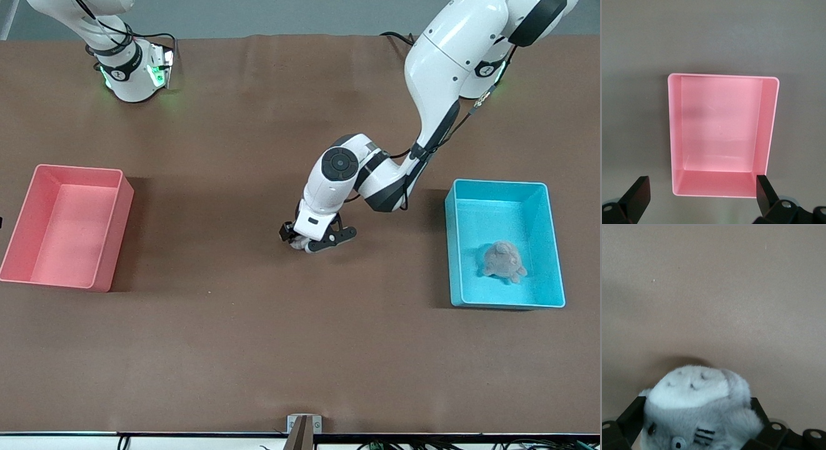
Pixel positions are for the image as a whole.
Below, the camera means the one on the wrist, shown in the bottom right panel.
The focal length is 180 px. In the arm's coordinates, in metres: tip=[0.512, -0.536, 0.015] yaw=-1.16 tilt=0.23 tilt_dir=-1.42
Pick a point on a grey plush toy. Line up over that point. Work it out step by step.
Grey plush toy: at (698, 413)
Going straight down, the gripper lands at: (697, 408)
Gap right in the picture ≈ -0.005 m
Gap up in the picture ≈ 0.021 m, ignoring height (the point only appears below the landing spot because of the viewpoint)
Picture right, in the arm's axes = (cos(yaw), sin(yaw)) = (cos(-1.16), sin(-1.16)) = (0.399, -0.917)
Picture up, in the arm's axes = (-sin(yaw), cos(yaw)) = (0.917, 0.399)
Move = gap right · picture right + gap up · picture up = -0.005 · (0.399, -0.917) + 0.021 · (0.917, 0.399) = (0.017, 0.013) m
New position = tip + move = (0.512, -0.536) + (0.017, 0.013) = (0.529, -0.523) m
Distance to move = √(0.017² + 0.013²) = 0.021 m
Lined up to begin with (within 0.02 m)? 0.021 ≥ 0.02, so no
